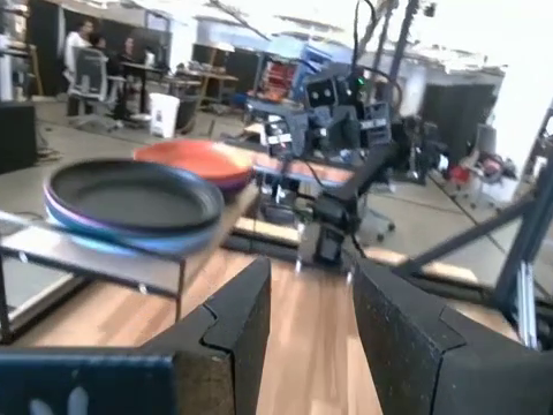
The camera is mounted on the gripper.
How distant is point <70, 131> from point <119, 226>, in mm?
5348 millimeters.

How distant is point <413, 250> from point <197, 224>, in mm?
3102 millimeters.

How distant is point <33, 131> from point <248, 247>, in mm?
3675 millimeters.

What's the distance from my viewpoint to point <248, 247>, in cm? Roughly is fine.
80 centimeters.

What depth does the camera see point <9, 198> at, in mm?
2987 millimeters.

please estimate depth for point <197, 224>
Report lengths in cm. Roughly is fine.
40 centimeters.

